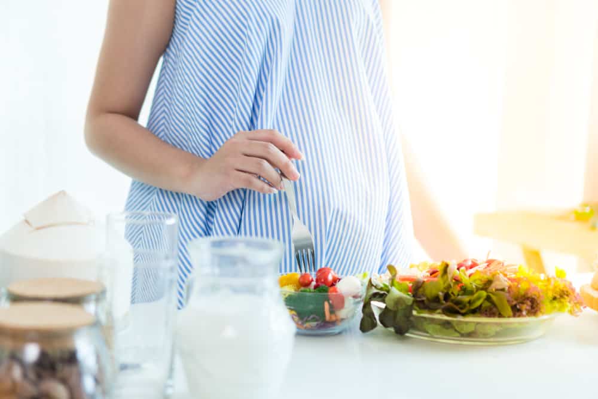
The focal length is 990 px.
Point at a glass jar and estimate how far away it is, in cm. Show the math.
Location: (67, 295)
Edges: (13, 282), (111, 313)
Size in pixels = sqrt((111 - 13)^2 + (313 - 282)^2) = 103 px
True size ≈ 9.3 cm
Distance = focal length * true size / size in pixels = 990 * 9.3 / 103 = 89.4 cm
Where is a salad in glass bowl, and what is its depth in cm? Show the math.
Location: (467, 302)
Edges: (363, 304), (582, 302)
Size in pixels = sqrt((582 - 363)^2 + (304 - 302)^2) = 219 px
True size ≈ 25.7 cm
Distance = focal length * true size / size in pixels = 990 * 25.7 / 219 = 116.2 cm
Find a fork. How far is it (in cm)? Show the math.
Location: (300, 234)
Edges: (286, 177), (310, 272)
Size in pixels = sqrt((310 - 286)^2 + (272 - 177)^2) = 98 px
True size ≈ 13.3 cm
Distance = focal length * true size / size in pixels = 990 * 13.3 / 98 = 134.4 cm
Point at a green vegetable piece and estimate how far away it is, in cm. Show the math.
Location: (368, 309)
Edges: (365, 332), (371, 279)
Size in pixels = sqrt((371 - 365)^2 + (332 - 279)^2) = 53 px
True size ≈ 6.4 cm
Distance = focal length * true size / size in pixels = 990 * 6.4 / 53 = 119.5 cm
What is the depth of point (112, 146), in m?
1.565
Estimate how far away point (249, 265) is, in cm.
91.1
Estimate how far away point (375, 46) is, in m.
1.694
